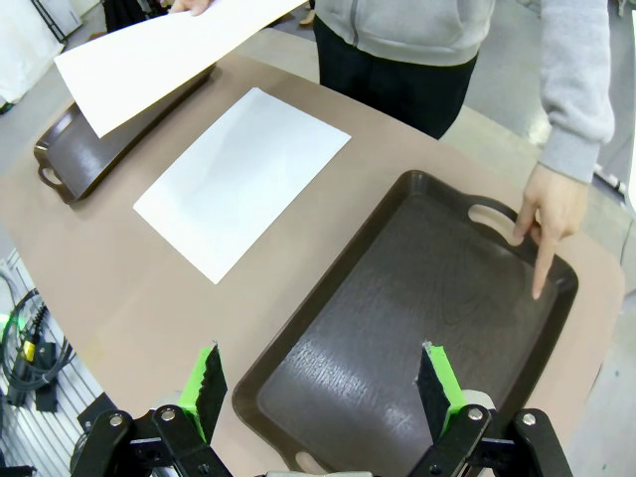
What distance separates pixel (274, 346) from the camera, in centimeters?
Its depth is about 40.2 cm.
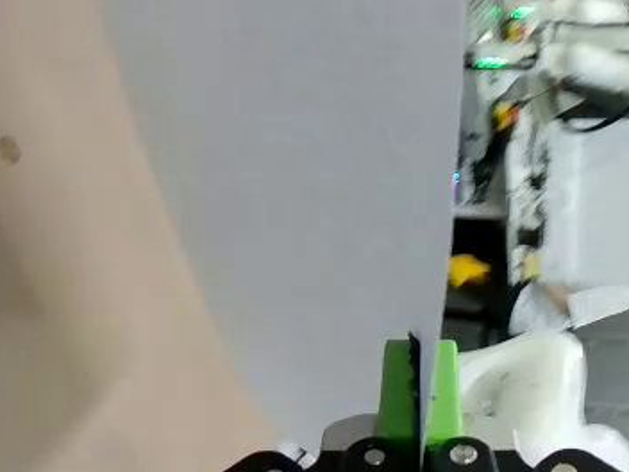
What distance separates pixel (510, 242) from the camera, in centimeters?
Its depth is about 236.3 cm.
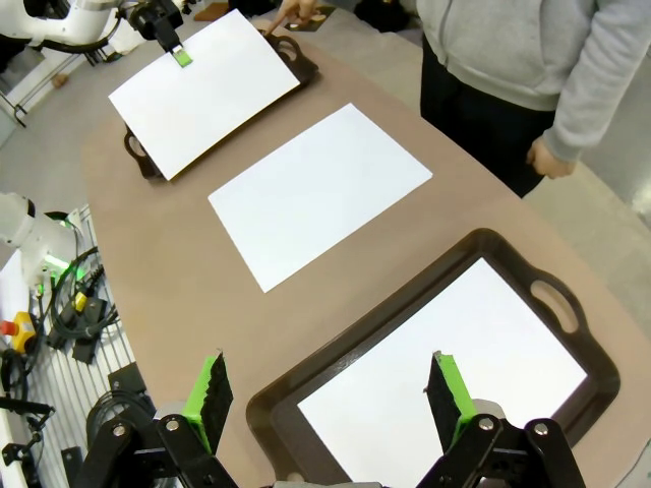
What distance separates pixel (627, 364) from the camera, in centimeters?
Its depth is about 35.1 cm.
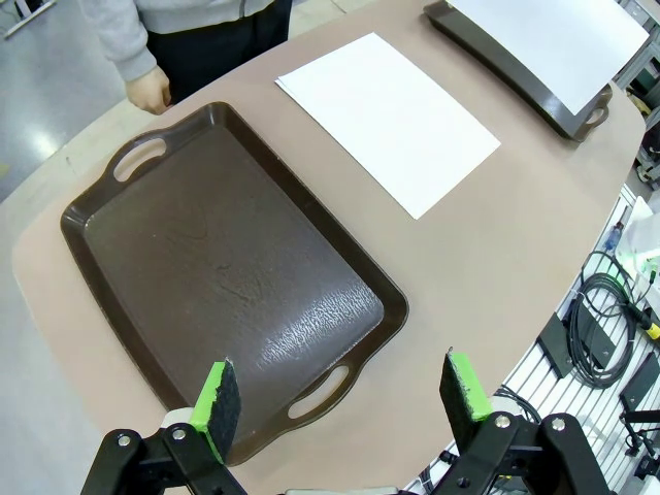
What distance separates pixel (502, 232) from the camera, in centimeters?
Its depth is about 48.7 cm.
